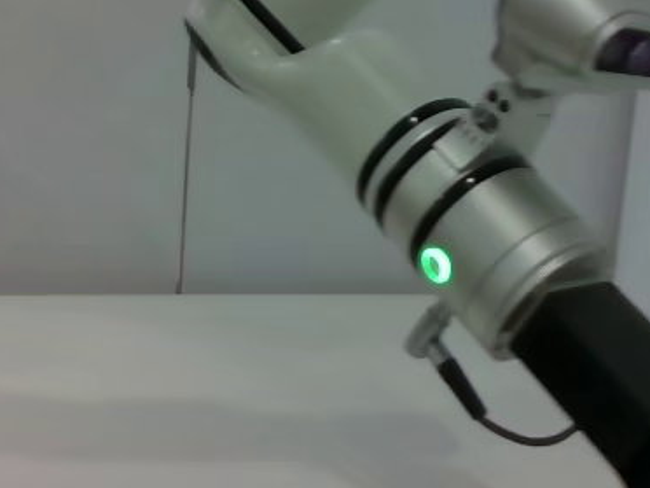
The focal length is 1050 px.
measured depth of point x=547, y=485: 54.7 centimeters.
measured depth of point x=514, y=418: 61.7 centimeters.
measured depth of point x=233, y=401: 60.9 centimeters.
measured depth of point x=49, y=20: 72.8 centimeters.
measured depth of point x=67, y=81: 74.0 centimeters.
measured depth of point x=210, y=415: 59.0 centimeters.
